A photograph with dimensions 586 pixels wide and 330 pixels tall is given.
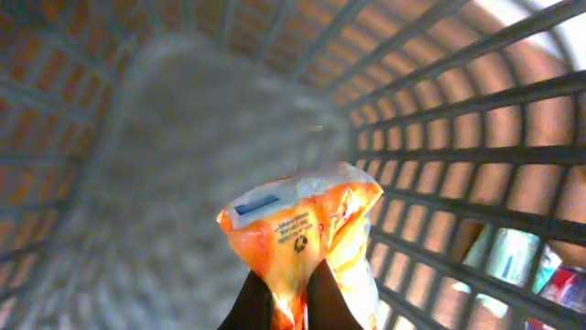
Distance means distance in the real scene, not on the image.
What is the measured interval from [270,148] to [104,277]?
18.5 cm

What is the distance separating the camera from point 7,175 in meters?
0.181

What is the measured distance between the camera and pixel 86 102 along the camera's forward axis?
217 mm

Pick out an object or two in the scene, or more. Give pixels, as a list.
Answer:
- dark mesh basket (458, 137)
- orange packet (302, 233)

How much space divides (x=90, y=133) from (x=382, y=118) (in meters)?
0.242

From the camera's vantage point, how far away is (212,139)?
0.270 m

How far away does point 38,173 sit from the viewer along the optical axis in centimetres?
20.4

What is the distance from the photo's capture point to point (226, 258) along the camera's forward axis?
0.283 metres

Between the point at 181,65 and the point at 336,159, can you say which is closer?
the point at 181,65

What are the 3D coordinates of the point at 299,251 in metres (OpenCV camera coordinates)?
(0.001, 0.023, 0.079)

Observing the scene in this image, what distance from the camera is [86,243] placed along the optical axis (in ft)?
0.823

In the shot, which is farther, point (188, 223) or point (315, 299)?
point (188, 223)

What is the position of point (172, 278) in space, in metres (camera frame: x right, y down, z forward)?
(-0.112, 0.103, 0.271)

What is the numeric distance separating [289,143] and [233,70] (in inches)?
3.35

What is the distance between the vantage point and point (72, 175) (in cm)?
23.7

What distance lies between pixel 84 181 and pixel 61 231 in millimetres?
47

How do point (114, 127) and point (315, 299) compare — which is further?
point (114, 127)

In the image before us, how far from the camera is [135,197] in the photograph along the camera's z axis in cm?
25.5
